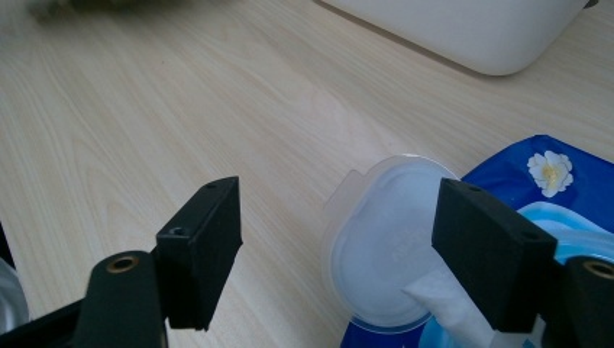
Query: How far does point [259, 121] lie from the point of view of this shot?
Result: 26.0 cm
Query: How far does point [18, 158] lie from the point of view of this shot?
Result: 26.2 cm
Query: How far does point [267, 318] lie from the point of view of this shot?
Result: 18.1 cm
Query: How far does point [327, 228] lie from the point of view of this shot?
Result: 20.6 cm
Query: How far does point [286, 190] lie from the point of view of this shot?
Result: 22.3 cm
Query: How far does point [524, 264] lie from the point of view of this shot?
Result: 6.5 cm
